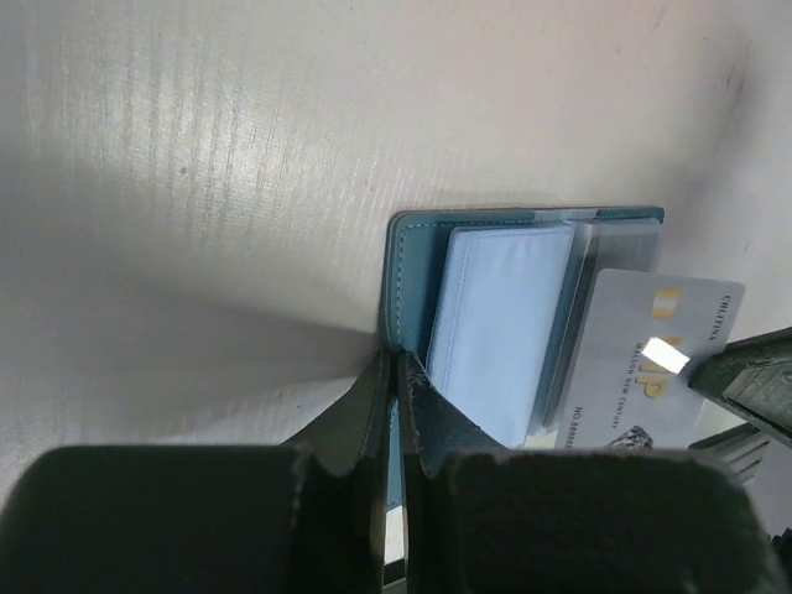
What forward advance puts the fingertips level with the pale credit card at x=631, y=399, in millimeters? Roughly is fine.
About 13 mm.
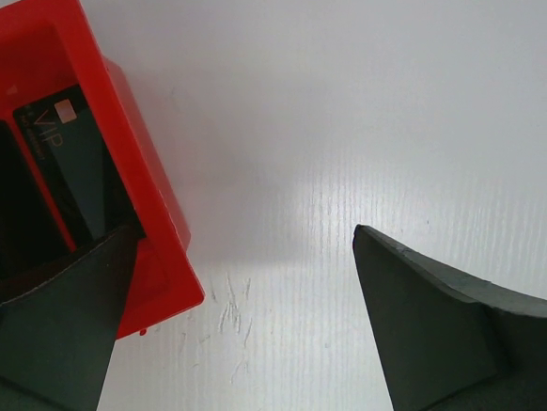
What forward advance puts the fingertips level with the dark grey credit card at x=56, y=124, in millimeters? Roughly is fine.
About 73 mm.
